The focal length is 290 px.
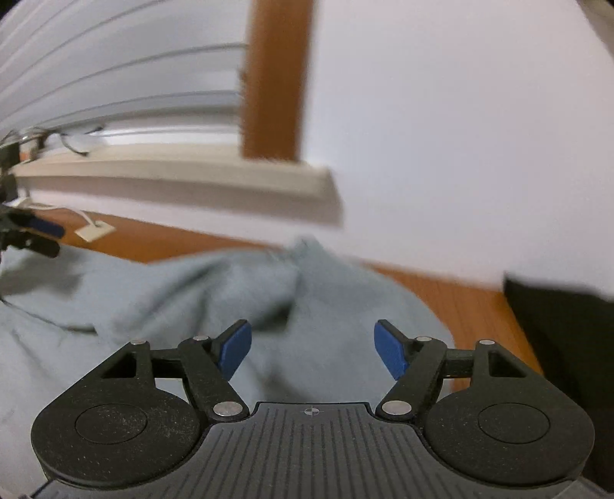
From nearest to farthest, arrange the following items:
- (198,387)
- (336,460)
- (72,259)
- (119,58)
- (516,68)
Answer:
(336,460) → (198,387) → (516,68) → (72,259) → (119,58)

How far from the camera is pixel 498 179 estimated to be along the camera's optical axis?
28.9 centimetres

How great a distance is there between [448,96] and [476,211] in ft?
0.47

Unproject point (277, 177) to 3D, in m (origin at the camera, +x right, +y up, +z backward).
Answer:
(-0.043, 0.091, -0.317)

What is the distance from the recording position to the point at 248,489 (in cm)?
3.5

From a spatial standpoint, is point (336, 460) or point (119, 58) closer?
point (336, 460)

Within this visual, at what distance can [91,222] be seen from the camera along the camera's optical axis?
0.42 meters

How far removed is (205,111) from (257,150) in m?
0.16

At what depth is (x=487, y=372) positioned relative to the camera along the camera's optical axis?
0.214 feet

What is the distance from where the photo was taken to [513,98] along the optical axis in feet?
0.79

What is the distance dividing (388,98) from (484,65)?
0.13 meters

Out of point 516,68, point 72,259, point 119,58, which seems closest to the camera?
point 516,68

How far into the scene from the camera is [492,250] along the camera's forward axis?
329mm

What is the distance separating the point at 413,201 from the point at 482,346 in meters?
0.27

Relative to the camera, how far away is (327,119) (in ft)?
1.00

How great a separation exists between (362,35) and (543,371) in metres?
0.43

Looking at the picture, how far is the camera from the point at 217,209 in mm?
384

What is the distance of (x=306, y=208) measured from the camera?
0.36 metres

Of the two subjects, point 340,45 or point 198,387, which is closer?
point 198,387

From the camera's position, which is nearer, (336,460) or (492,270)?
(336,460)

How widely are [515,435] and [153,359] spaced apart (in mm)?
100

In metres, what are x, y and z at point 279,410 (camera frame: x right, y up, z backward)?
(-0.008, -0.033, -0.057)

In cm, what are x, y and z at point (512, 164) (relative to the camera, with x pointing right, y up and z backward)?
(24.2, 11.5, -27.6)
